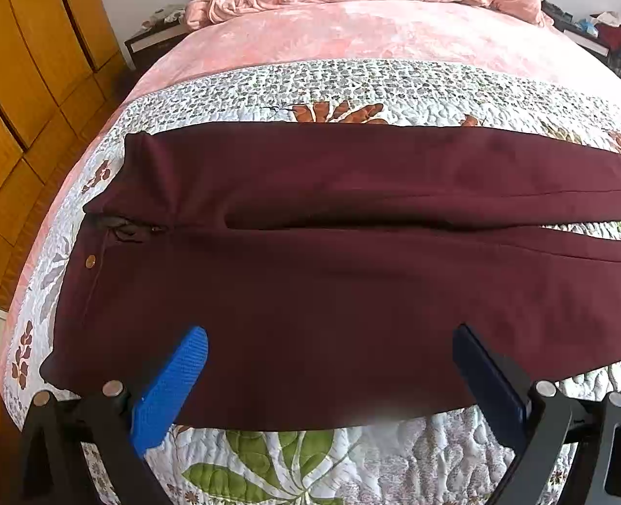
Input: How far does the camera sit from point [289, 152]?
Output: 0.338 metres.
Input: Distance, point [119, 155] to point [179, 481]?
Output: 0.478 metres.
Input: How far back from the lens is point [119, 155]?
Output: 0.419 metres.
